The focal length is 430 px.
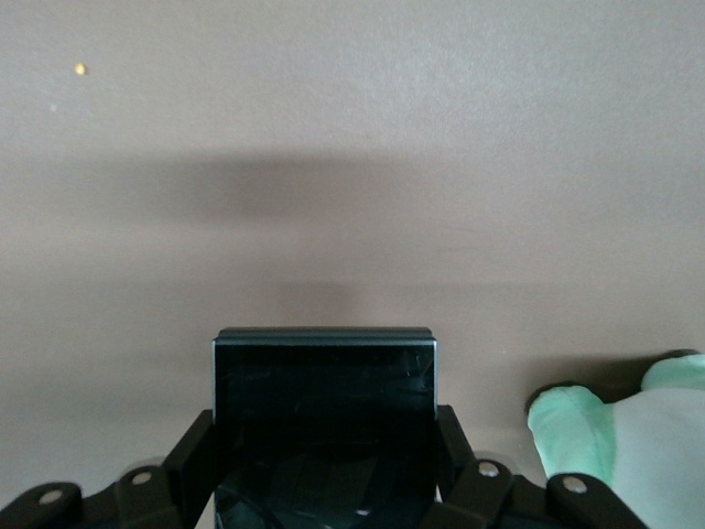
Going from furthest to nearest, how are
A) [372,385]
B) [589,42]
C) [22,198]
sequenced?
[22,198] → [589,42] → [372,385]

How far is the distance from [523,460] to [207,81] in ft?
0.868

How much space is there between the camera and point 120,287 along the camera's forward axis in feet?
0.733

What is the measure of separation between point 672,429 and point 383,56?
0.201m

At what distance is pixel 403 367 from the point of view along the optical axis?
139 mm

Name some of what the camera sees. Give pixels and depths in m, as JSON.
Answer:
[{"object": "phone", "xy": [324, 389], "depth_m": 0.139}]

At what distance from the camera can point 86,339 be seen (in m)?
0.233

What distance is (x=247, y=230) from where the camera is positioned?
8.38 inches

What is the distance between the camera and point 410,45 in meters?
0.186

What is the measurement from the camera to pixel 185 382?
24.0 cm

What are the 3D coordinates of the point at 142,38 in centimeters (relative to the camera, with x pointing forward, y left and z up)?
(18.7, 9.4, 10.1)

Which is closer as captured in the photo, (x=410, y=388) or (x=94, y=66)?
(x=410, y=388)

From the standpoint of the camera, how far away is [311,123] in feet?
0.645

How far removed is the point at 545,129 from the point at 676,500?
15.5cm

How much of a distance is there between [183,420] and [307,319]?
0.100 meters

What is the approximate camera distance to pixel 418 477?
0.139m

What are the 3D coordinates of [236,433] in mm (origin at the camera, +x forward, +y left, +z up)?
(139, 39, -55)

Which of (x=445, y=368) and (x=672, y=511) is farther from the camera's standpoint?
(x=445, y=368)
